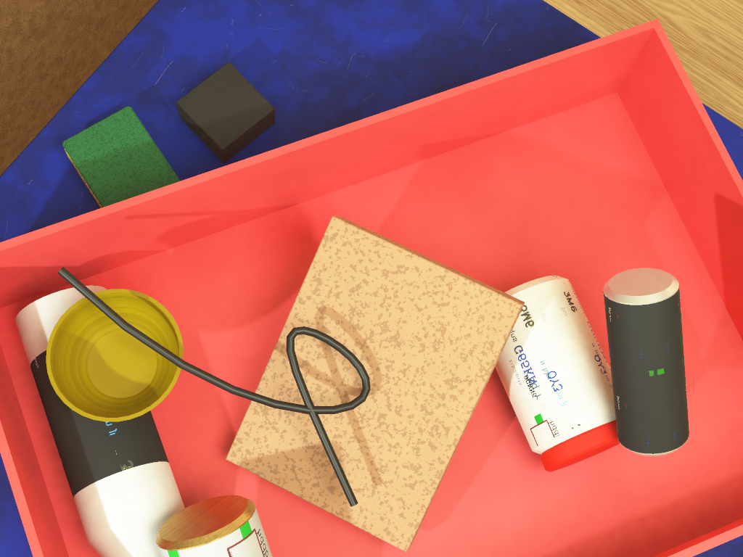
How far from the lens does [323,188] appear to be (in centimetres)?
102.8

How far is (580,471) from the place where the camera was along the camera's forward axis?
0.982m

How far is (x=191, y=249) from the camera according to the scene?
3.344ft

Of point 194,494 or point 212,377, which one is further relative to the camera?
point 194,494

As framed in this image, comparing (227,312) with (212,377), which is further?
(227,312)

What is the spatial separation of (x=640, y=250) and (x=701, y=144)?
4.58 inches

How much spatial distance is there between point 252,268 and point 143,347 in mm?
144

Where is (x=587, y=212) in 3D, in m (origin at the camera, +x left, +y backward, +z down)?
(-0.191, -1.053, -0.058)

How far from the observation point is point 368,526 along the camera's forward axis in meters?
0.921

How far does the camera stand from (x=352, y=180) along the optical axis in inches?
40.83

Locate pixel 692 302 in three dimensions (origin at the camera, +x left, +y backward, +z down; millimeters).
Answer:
(-279, -1033, 21)

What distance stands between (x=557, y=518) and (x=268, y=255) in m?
0.327

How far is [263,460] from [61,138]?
0.344 metres

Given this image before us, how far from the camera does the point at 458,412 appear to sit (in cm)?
90.2

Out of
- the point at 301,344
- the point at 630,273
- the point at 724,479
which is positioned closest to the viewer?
the point at 630,273

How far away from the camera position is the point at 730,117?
1.789 meters

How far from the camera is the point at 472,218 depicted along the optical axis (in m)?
1.044
